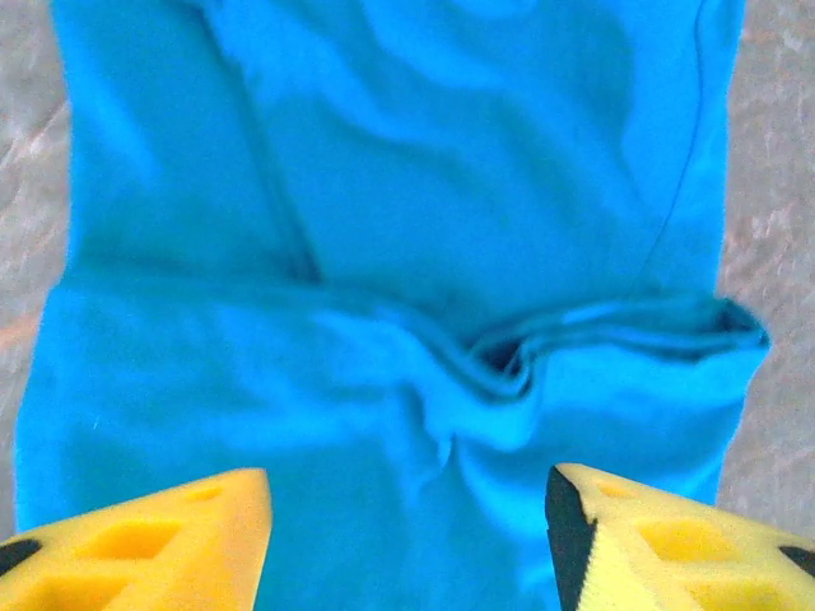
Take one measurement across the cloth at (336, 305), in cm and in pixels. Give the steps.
Actual span ≈ 22.0 cm
Endpoints: (46, 305), (743, 305)
Span in pixels = 743 - 46 = 697 px
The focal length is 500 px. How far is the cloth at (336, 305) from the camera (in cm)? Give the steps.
Distance from the camera = focal length · actual span / span in pixels = 500 · 22.0 / 697 = 15.8 cm
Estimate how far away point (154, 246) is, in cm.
13.7
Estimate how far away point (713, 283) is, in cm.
18.0
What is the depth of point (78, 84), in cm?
13.1
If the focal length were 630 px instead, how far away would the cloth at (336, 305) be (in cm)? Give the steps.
Distance from the camera = focal length · actual span / span in pixels = 630 · 22.0 / 697 = 19.9 cm
